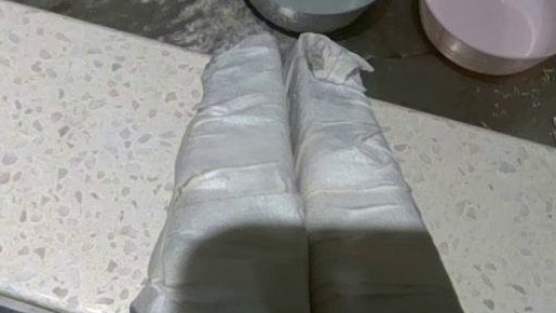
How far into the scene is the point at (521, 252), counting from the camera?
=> 9.2 inches
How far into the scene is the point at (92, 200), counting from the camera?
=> 8.7 inches
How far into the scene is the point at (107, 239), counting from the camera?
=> 8.5 inches
